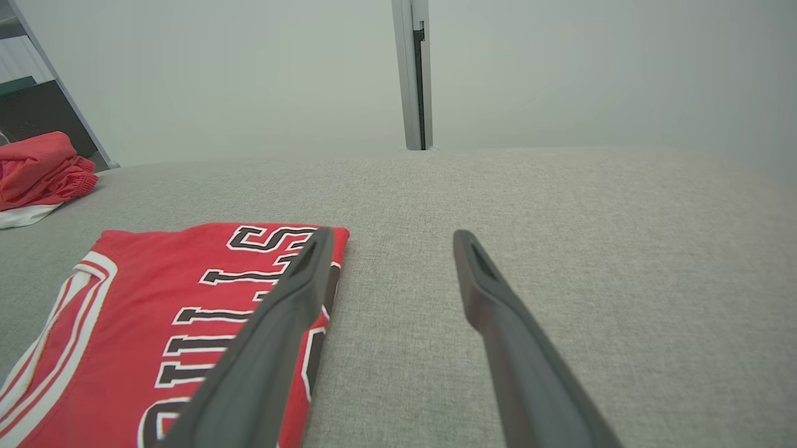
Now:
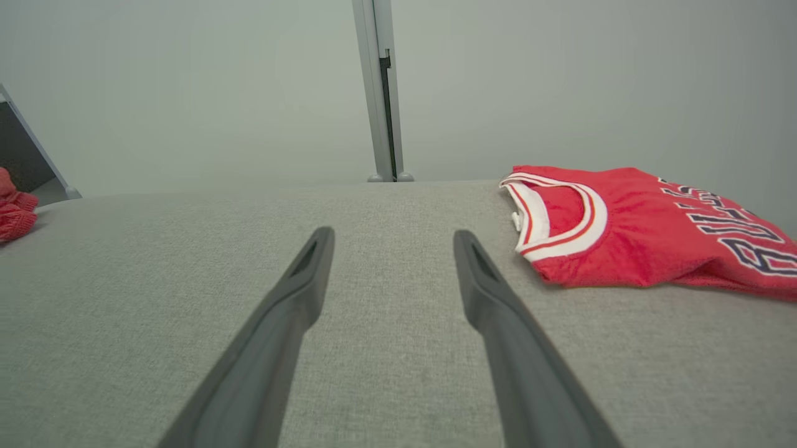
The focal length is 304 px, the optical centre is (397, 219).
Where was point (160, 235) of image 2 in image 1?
[217, 192]
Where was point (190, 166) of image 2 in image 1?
[226, 141]
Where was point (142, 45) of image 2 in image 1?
[185, 21]
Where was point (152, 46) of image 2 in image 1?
[194, 23]
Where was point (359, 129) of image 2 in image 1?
[391, 103]
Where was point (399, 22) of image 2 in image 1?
out of view
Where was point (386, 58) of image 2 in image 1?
[420, 31]
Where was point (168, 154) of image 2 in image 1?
[206, 129]
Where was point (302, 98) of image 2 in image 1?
[336, 73]
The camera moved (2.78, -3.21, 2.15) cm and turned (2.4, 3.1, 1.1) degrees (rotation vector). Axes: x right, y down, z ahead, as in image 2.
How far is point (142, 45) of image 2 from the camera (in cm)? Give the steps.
Same point in image 1: (185, 21)
Lens distortion: too large to triangulate
Depth by eye: about 62.5 cm
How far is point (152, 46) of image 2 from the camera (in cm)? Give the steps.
Same point in image 1: (194, 23)
Lens distortion: too large to triangulate
Depth by eye: about 62.5 cm
